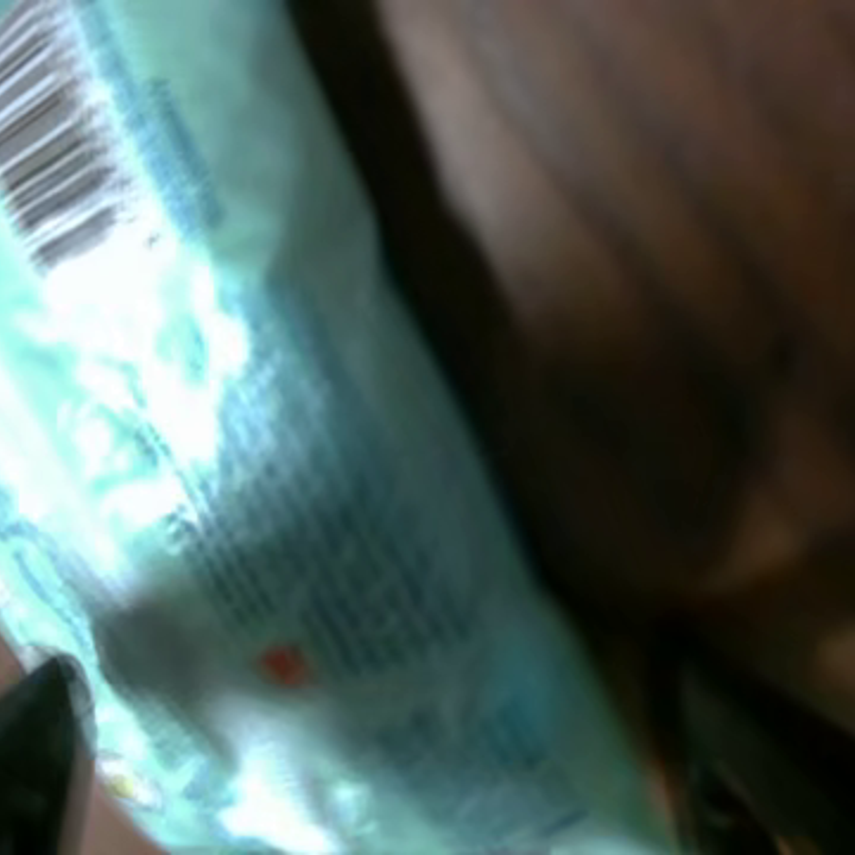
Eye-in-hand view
How far do the fingertips need to slide left or right to match up with the packet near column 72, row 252 (cm)? Tell me briefly.
2.4 cm to the left or so.

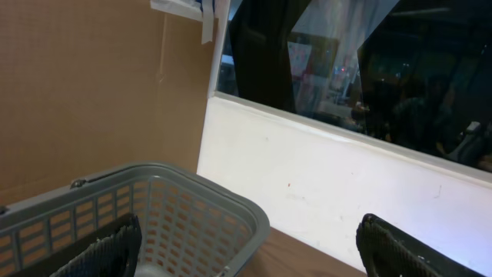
How far do the fingertips need to slide left or right to match up with the basket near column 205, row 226 (cm)? Tell me briefly.
8.1 cm to the left or so.

